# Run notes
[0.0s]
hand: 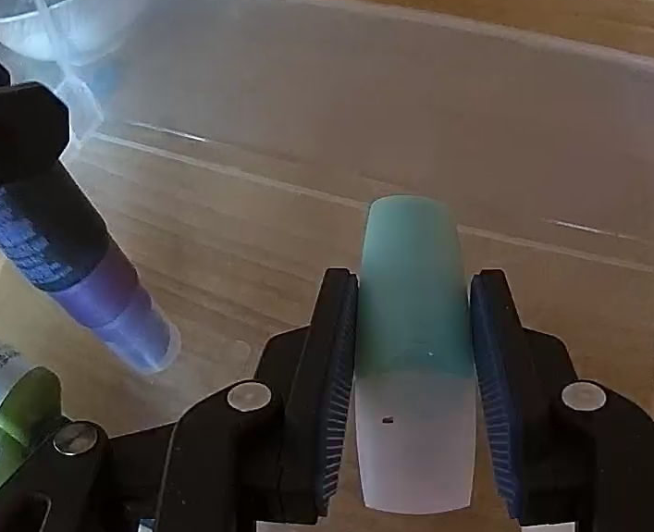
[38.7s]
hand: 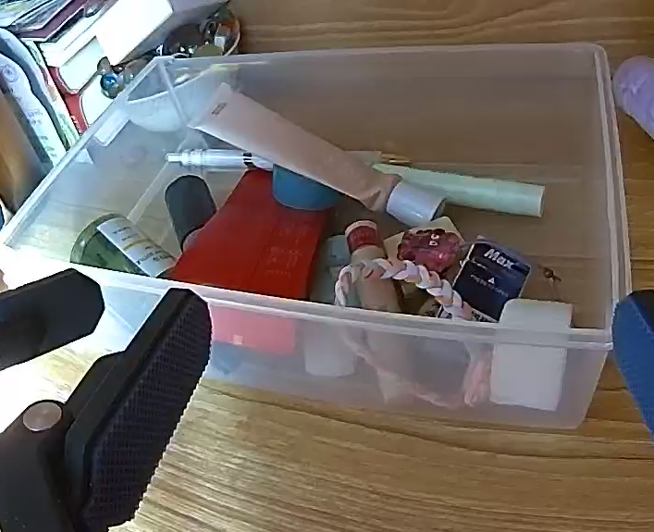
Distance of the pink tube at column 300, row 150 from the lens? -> Approx. 0.284 metres.
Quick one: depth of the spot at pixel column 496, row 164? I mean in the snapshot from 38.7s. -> Approx. 0.291 metres.
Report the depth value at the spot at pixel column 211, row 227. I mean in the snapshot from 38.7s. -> Approx. 0.261 metres.
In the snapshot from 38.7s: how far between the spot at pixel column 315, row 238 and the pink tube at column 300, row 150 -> Approx. 0.051 metres.
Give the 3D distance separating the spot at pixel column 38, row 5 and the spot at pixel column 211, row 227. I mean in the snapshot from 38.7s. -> Approx. 0.222 metres.
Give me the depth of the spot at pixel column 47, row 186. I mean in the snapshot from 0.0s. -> Approx. 0.117 metres.
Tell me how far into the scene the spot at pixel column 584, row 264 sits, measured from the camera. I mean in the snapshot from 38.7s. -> Approx. 0.239 metres.
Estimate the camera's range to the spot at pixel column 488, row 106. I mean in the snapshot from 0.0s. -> Approx. 0.150 metres.
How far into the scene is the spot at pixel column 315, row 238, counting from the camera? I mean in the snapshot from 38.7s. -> Approx. 0.262 metres.
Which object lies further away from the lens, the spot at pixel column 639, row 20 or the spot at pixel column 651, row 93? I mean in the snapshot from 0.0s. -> The spot at pixel column 639, row 20.
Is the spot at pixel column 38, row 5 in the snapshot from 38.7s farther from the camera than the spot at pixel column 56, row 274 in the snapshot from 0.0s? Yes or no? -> Yes.
